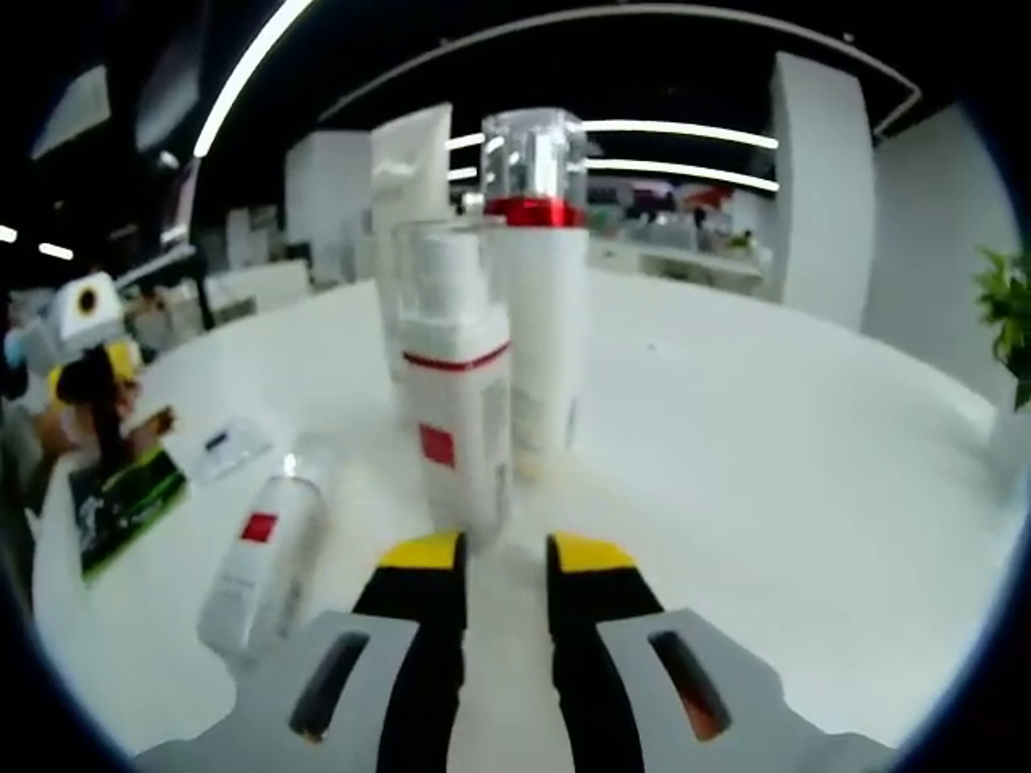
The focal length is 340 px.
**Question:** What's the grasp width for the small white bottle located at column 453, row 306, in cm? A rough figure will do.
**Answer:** 3 cm.

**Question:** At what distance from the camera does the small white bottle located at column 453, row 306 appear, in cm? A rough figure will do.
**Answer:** 9 cm.

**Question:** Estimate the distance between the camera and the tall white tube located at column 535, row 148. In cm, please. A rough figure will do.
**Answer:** 10 cm.

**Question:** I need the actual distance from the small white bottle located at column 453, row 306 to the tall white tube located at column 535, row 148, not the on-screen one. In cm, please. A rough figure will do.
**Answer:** 7 cm.

